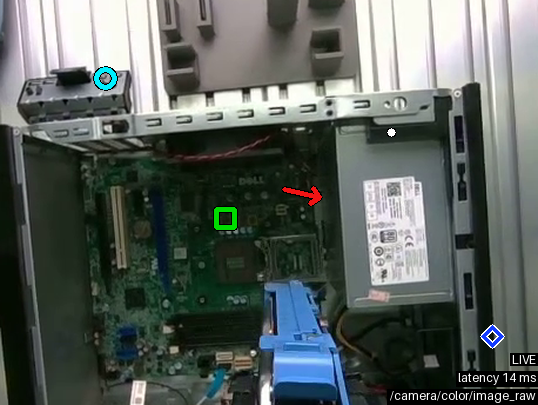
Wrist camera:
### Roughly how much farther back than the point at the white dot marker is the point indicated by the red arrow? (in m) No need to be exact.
0.14m

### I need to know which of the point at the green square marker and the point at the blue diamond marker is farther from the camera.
the point at the green square marker

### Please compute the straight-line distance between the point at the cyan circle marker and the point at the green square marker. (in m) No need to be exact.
0.18m

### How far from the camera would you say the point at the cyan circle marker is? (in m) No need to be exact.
0.38m

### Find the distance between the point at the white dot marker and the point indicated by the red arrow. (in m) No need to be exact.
0.15m

